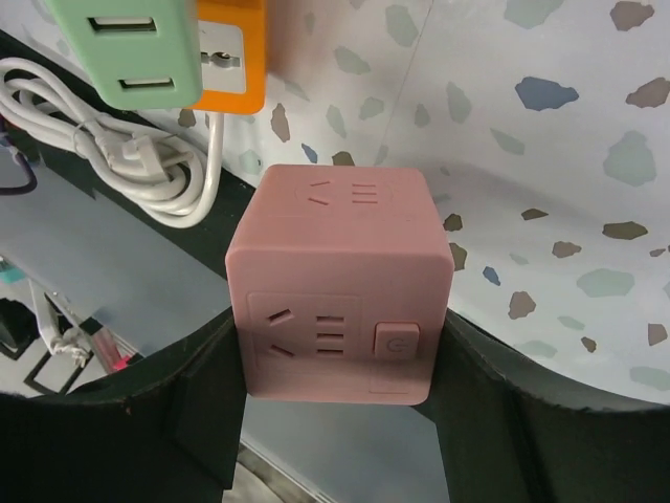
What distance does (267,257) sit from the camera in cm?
10.4

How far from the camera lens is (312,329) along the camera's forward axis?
0.115 m

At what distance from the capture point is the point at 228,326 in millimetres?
114

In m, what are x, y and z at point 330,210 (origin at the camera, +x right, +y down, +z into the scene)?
(-0.004, -0.014, 0.121)

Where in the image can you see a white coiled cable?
(136, 157)

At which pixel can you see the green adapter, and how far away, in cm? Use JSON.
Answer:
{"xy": [131, 47], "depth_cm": 9.0}

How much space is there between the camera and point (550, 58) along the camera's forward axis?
13.3 cm

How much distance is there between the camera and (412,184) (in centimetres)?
13.8

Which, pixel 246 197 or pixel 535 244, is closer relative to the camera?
pixel 535 244

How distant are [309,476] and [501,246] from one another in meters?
0.399

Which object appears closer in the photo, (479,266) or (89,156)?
(479,266)

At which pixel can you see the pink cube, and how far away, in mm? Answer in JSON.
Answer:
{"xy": [340, 288], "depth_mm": 108}

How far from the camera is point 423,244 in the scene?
106 mm

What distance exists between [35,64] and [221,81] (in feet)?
0.693

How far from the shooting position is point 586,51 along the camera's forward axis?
0.415ft

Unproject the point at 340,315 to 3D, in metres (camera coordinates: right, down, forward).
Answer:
(-0.001, 0.016, 0.113)

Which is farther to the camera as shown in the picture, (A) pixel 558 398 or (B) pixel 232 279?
(B) pixel 232 279

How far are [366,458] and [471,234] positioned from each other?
0.986 feet

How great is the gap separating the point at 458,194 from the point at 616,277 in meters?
0.073

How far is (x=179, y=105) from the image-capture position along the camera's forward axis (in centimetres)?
11.0
